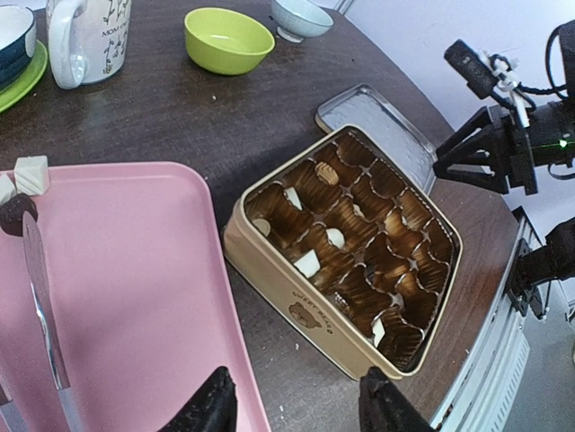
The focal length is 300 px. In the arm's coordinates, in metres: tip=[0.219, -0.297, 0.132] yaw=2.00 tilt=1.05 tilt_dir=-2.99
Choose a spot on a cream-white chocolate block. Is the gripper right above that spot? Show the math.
Cream-white chocolate block: at (34, 166)
Spot straight below the gripper: (223, 385)
Offset right in the image ≈ -0.170 m
Offset up in the image ≈ 0.115 m
Image right, in the arm's axes = (cos(yaw), sin(yaw)) = (cos(2.00), sin(2.00)) = (-0.416, 0.909)
Image up, in the arm's axes = (-sin(yaw), cos(yaw)) = (-0.909, -0.416)
Move = offset right * image right + offset up * image up = -0.170 * (-0.416, 0.909) + 0.115 * (-0.909, -0.416) = (-0.034, -0.202) m
Goal = tip + move = (0.219, -0.297) + (-0.034, -0.202) = (0.185, -0.499) m
Distance to move = sqrt((-0.034)^2 + (-0.202)^2) = 0.205 m
Lined up (within 0.02 m)? 0.205 >= 0.02, so no
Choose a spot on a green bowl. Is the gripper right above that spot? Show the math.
Green bowl: at (236, 40)
Spot straight below the gripper: (223, 385)
Offset right in the image ≈ -0.051 m (measured parallel to the ground, though from here the point appears right of the landing spot)
Offset up in the image ≈ 0.389 m
Image right, in the arm's axes = (cos(yaw), sin(yaw)) = (cos(2.00), sin(2.00)) = (-0.416, 0.909)
Image up, in the arm's axes = (-sin(yaw), cos(yaw)) = (-0.909, -0.416)
Move = offset right * image right + offset up * image up = -0.051 * (-0.416, 0.909) + 0.389 * (-0.909, -0.416) = (-0.332, -0.208) m
Goal = tip + move = (0.219, -0.297) + (-0.332, -0.208) = (-0.113, -0.505) m
Distance to move = sqrt((-0.332)^2 + (-0.208)^2) = 0.392 m
Lined up (within 0.02 m)? 0.392 >= 0.02, so no
